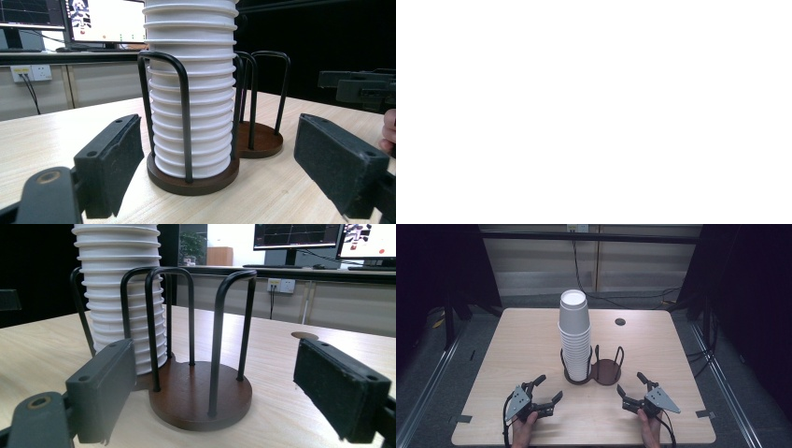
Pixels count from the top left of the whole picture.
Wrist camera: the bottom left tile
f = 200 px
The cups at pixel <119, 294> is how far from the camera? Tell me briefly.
The depth is 19.7 cm.
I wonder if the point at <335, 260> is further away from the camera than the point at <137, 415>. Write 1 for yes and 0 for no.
1
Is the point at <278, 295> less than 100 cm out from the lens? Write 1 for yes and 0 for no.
0
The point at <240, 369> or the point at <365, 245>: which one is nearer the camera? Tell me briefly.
The closer one is the point at <240, 369>.
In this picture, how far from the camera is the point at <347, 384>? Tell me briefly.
The point at <347, 384> sits about 6.8 cm away.
